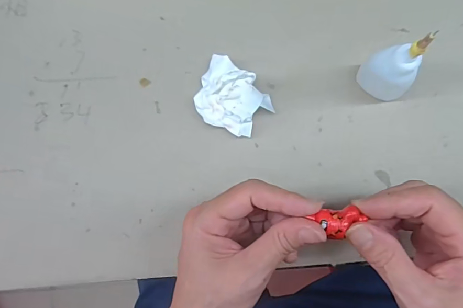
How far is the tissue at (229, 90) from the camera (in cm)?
28.8
